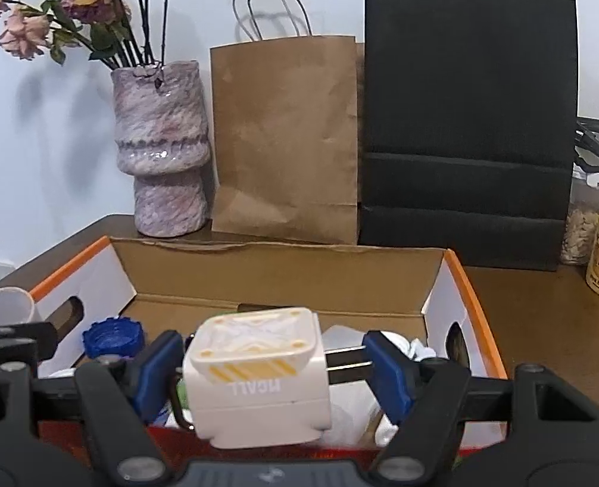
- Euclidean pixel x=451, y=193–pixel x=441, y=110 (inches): 3.8
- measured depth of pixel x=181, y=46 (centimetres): 61.7
